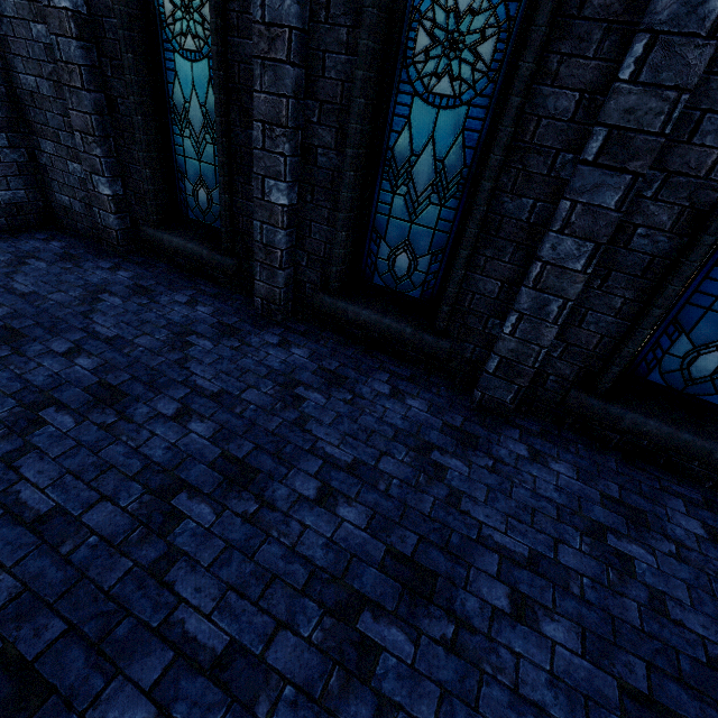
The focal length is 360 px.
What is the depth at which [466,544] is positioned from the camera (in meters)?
2.65

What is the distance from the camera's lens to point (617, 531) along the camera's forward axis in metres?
2.96

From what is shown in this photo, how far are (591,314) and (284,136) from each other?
3.38 m

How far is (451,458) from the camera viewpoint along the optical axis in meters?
3.31

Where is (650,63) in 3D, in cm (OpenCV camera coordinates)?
(182, -185, 225)

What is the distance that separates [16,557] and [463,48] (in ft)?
15.9

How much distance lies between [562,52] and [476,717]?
4.24 metres

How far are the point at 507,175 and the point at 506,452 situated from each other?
2519mm

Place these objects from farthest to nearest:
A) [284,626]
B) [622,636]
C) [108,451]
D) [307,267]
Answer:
[307,267] > [108,451] > [622,636] > [284,626]

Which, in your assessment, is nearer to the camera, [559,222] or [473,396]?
[559,222]

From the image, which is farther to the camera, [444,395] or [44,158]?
[44,158]

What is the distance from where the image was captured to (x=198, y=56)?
4078 mm

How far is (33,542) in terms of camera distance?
2.21 metres

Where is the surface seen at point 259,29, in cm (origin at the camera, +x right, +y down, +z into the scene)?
(-88, -292, 318)

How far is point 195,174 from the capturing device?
4.86 meters

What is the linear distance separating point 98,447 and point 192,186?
12.4 ft

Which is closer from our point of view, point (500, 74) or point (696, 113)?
point (696, 113)

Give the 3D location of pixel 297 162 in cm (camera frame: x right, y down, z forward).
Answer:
(-65, -208, 380)

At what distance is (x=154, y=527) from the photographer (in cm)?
239

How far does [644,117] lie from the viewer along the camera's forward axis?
237 centimetres

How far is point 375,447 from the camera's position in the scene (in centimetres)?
327

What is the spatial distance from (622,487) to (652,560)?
70 cm

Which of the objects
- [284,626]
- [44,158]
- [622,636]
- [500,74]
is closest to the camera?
[284,626]
